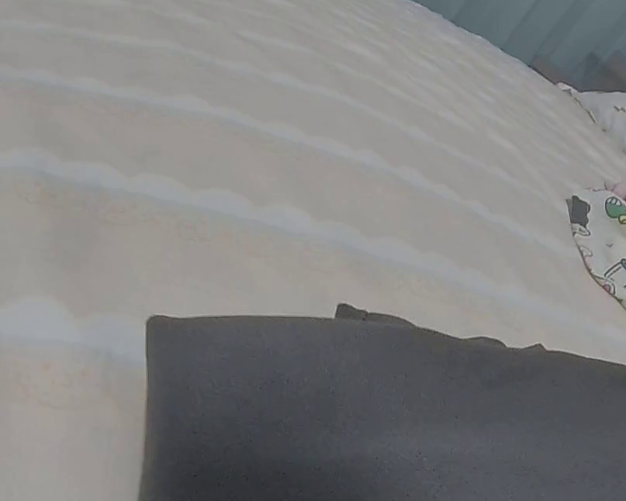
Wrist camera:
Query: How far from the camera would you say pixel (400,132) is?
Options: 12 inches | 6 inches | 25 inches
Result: 12 inches
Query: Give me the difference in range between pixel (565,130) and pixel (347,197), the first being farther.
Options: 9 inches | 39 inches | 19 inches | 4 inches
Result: 19 inches
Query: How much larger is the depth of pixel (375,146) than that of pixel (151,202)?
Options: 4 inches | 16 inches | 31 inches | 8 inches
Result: 4 inches
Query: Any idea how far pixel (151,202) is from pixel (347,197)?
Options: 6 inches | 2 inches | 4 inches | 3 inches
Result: 4 inches
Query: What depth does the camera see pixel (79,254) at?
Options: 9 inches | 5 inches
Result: 5 inches
